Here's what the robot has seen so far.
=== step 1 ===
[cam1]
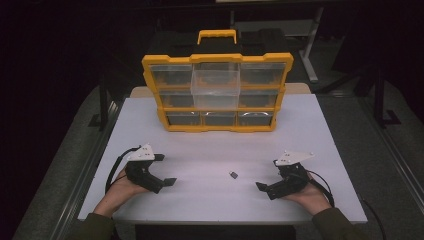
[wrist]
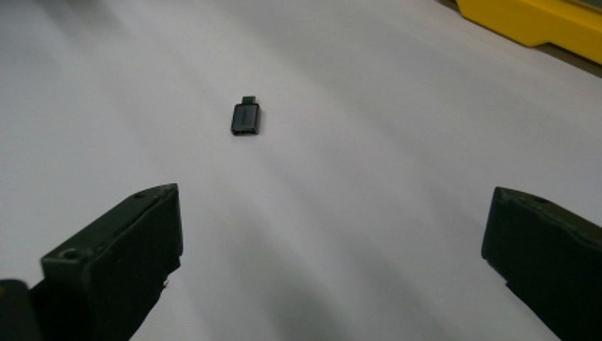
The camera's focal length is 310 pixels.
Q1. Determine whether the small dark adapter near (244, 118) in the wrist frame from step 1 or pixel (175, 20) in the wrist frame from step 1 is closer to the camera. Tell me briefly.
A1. It's the small dark adapter near (244, 118) in the wrist frame from step 1.

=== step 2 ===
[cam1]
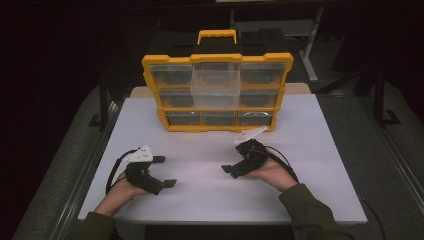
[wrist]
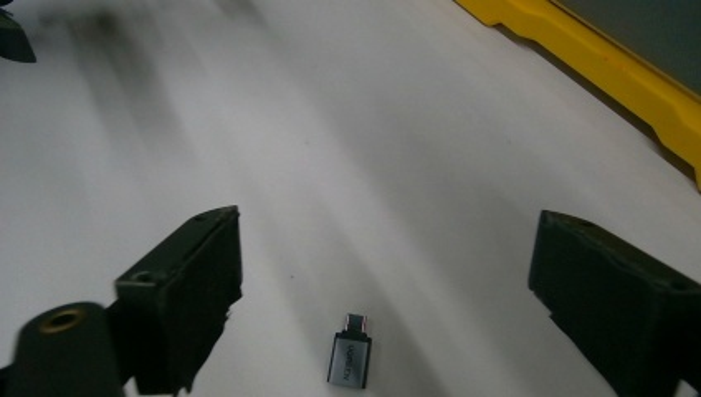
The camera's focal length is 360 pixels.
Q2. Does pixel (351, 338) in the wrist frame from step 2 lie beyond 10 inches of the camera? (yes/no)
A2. No.

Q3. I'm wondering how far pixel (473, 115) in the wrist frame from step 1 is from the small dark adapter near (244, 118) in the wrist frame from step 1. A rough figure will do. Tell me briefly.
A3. About 5 inches, straight-line.

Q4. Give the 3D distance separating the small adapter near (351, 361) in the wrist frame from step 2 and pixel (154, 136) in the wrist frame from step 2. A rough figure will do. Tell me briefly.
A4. My estimate is 7 inches.

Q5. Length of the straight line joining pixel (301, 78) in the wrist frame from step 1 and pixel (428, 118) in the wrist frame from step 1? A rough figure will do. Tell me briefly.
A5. About 3 inches apart.

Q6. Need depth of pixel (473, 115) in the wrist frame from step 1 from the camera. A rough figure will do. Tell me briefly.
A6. 7 inches from the camera.

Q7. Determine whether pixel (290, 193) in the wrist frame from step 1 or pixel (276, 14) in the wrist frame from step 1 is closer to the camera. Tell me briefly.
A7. Should be pixel (290, 193) in the wrist frame from step 1.

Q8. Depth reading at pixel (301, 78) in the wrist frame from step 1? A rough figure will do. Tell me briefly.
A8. 8 inches, roughly.

